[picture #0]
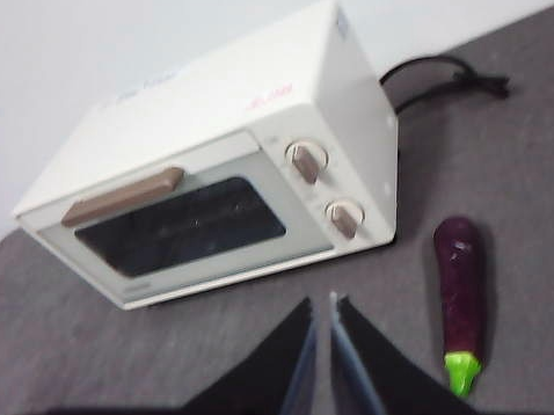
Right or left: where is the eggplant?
Right

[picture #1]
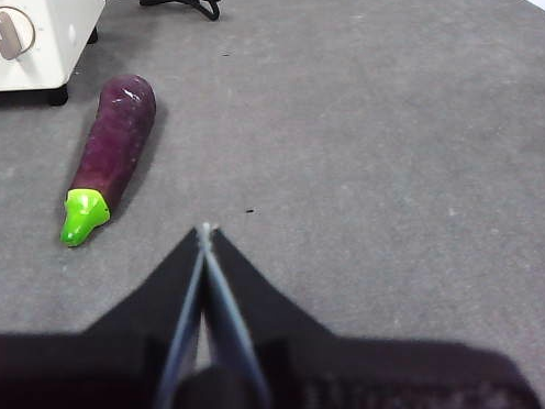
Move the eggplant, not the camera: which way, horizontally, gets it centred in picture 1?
Right

